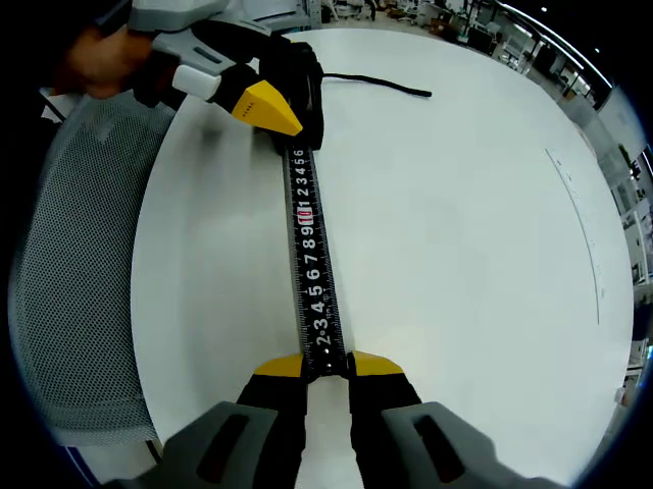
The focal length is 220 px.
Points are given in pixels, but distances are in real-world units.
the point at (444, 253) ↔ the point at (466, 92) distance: 289 mm
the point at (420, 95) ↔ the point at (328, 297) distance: 259 mm
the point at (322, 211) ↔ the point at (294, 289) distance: 55 mm
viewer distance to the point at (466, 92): 213 mm
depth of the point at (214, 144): 180 mm
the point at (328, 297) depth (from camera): 123 mm
